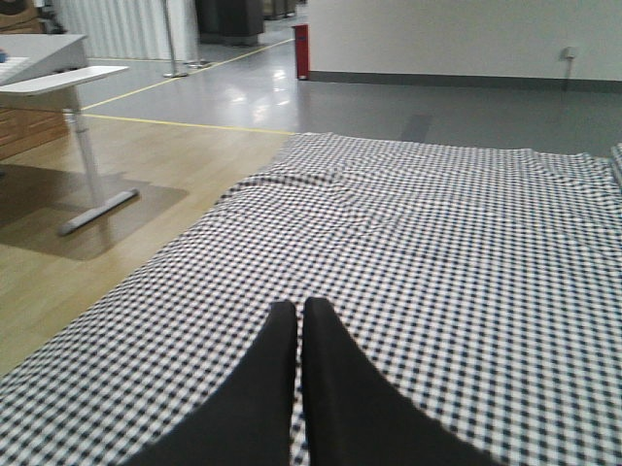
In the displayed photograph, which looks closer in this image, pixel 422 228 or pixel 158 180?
pixel 422 228

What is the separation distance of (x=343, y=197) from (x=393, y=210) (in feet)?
0.47

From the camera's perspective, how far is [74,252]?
210.0 centimetres

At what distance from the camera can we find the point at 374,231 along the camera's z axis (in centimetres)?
110.1

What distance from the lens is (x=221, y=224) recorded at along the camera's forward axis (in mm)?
1185

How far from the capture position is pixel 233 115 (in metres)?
4.05

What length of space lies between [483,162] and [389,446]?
5.009 feet

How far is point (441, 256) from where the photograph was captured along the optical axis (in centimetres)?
99.4

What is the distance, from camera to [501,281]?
35.81 inches

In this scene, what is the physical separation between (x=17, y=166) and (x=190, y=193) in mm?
1344

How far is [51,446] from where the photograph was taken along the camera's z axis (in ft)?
2.07

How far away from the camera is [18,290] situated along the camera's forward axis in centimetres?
164.2

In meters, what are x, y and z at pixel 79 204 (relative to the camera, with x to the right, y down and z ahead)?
(-1.162, -0.046, 2.559)

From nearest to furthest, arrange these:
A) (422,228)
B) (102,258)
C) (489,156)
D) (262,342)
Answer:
(262,342)
(422,228)
(489,156)
(102,258)

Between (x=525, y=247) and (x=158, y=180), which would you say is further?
(x=158, y=180)

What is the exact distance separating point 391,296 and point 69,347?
550 mm

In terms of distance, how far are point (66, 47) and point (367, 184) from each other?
1.67m

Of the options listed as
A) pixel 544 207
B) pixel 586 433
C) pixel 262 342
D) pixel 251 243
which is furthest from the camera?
pixel 544 207

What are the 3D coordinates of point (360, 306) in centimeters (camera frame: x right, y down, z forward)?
(10.8, 16.7, 85.9)

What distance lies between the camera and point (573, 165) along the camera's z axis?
1433 mm

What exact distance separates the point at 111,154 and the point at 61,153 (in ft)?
1.21

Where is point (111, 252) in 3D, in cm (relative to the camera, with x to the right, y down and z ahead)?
(-81.0, 17.2, 208.5)
